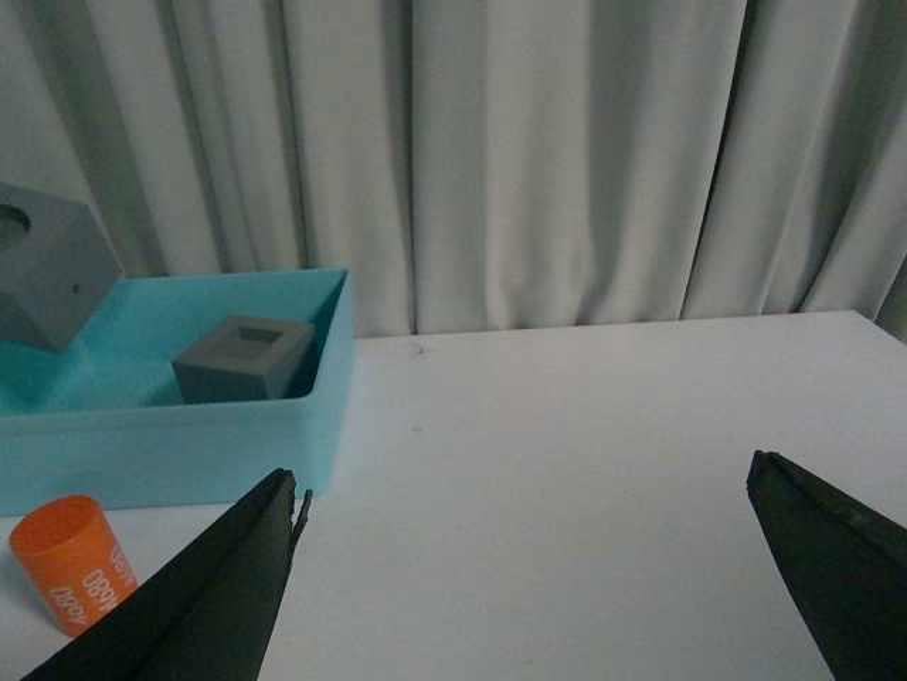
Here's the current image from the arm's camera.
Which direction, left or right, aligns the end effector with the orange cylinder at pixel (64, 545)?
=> left
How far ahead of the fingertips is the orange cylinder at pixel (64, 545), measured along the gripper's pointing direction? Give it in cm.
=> 14.8 cm
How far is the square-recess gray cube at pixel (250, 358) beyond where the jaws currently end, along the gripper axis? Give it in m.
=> 0.349 m
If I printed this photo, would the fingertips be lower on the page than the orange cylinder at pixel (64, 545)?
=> no
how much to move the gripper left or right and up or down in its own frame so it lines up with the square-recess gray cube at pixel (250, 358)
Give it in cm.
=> left 18.9 cm / down 18.7 cm
